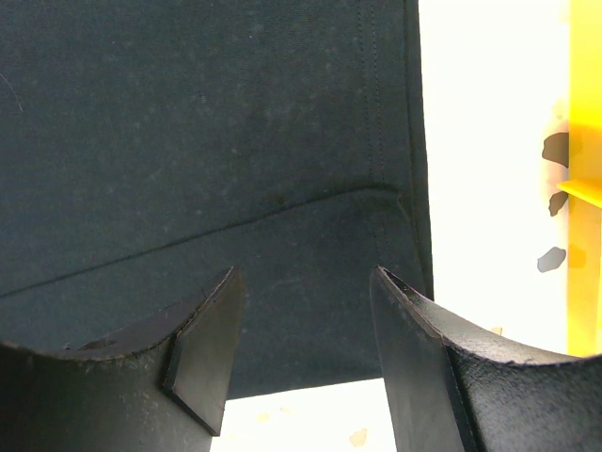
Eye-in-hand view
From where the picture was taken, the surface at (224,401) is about 12cm away.
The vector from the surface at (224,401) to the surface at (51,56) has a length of 18cm.
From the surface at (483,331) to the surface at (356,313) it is 14cm.
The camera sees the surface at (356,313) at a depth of 22cm.
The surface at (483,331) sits 8cm from the camera.
